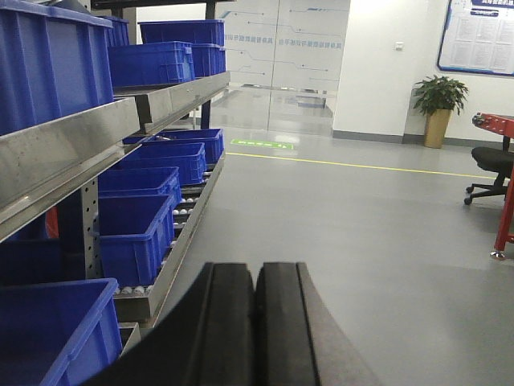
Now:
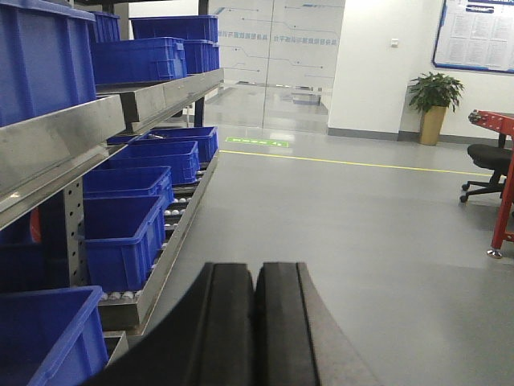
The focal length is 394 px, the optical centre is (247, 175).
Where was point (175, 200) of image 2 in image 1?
[183, 200]
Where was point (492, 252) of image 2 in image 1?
[496, 253]
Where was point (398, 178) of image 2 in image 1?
[403, 180]
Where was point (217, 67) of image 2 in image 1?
[223, 71]
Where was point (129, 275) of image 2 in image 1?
[141, 270]
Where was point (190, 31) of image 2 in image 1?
[198, 35]
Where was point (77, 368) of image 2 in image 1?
[95, 354]
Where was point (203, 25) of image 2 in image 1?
[210, 29]
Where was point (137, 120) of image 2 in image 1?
[150, 121]
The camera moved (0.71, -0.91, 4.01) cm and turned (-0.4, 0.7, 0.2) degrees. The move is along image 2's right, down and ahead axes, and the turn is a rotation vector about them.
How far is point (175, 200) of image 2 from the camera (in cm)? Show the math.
Match in image 1: (183, 200)
Lens distortion: small
Without the rotation = (183, 200) rotated by (0.4, -0.7, -0.2) degrees = (178, 198)
Parallax in x = 178 - 175 = 3 px, too small to triangulate
Estimated depth ~ 176.4 cm
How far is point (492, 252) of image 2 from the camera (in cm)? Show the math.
Match in image 1: (496, 253)
Lens distortion: small
Without the rotation = (496, 253) rotated by (0.4, -0.7, -0.2) degrees = (489, 249)
Parallax in x = 489 - 492 = -3 px, too small to triangulate
Estimated depth ~ 221.1 cm
